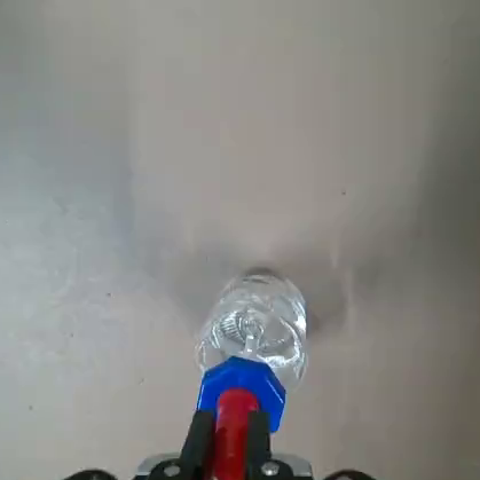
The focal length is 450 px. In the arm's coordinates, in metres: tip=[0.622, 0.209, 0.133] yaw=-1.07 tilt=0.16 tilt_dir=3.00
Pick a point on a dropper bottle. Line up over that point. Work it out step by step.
Dropper bottle: at (251, 333)
Spot straight below the gripper: (233, 432)
Offset right in the image ~ 0.000 m
Offset up in the image ~ 0.014 m
Image right, in the arm's axes = (cos(yaw), sin(yaw)) = (cos(-1.07), sin(-1.07)) = (0.480, -0.877)
Image up, in the arm's axes = (-sin(yaw), cos(yaw)) = (0.877, 0.480)
Move = offset right * image right + offset up * image up = 0.000 * (0.480, -0.877) + 0.014 * (0.877, 0.480) = (0.012, 0.007) m
Goal = tip + move = (0.622, 0.209) + (0.012, 0.007) = (0.634, 0.216) m
Distance to move = sqrt(0.012**2 + 0.007**2) = 0.014 m
Lined up before moving (within 0.02 m)? 0.014 < 0.02, so yes
